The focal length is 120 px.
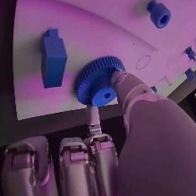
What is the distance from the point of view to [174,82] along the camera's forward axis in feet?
0.900

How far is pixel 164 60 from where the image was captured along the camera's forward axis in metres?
0.170

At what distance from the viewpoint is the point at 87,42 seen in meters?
0.100

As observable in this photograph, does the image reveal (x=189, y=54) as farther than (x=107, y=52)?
Yes

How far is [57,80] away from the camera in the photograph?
0.077m

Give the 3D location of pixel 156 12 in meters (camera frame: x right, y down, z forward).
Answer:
(0.036, -0.049, 0.070)

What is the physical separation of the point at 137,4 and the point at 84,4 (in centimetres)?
3.6

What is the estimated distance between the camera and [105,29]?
9.7cm

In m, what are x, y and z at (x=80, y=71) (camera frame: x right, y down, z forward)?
(-0.017, -0.022, 0.122)

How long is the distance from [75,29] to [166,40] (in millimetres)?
95

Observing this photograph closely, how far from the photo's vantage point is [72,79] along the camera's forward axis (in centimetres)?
12.5

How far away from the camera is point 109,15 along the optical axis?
2.90 inches

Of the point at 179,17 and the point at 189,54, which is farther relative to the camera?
the point at 189,54

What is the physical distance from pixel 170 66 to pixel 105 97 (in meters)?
0.141

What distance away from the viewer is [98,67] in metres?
0.117

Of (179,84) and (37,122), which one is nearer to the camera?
(37,122)

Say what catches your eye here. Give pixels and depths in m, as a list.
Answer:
- blue gear [99,81]: 0.123 m

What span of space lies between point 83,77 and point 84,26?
1.65 inches
